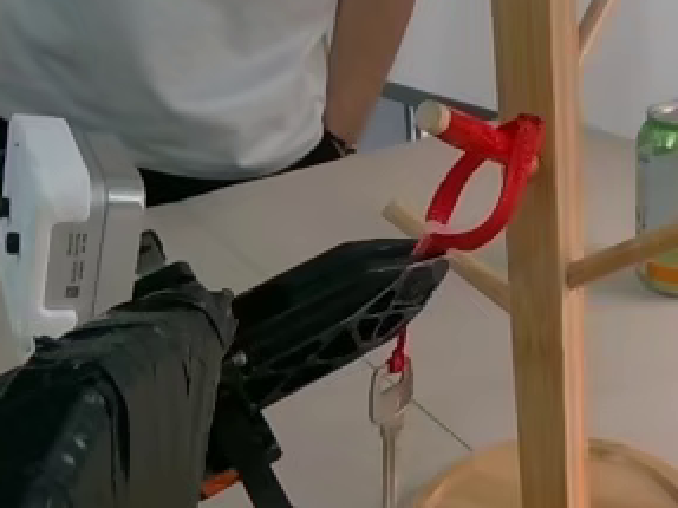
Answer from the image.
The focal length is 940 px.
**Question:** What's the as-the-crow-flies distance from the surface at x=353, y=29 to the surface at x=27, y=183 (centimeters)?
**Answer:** 71.7 cm.

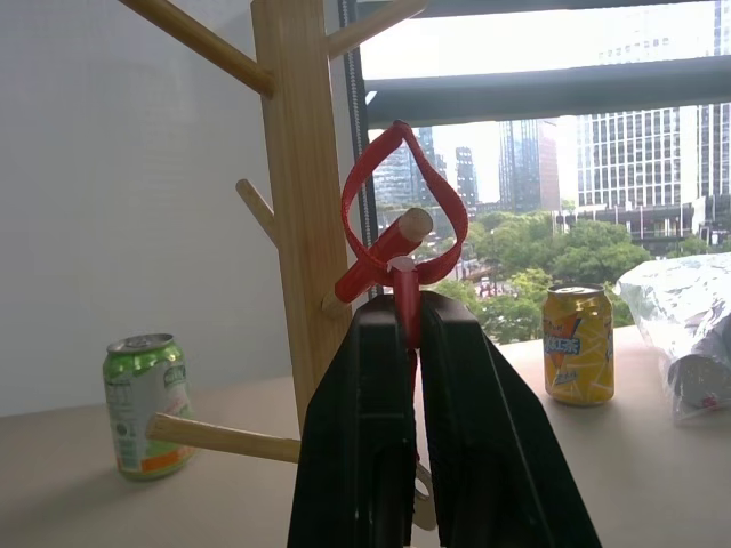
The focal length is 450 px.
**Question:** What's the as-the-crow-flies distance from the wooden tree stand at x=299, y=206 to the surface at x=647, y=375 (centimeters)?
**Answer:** 48.4 cm.

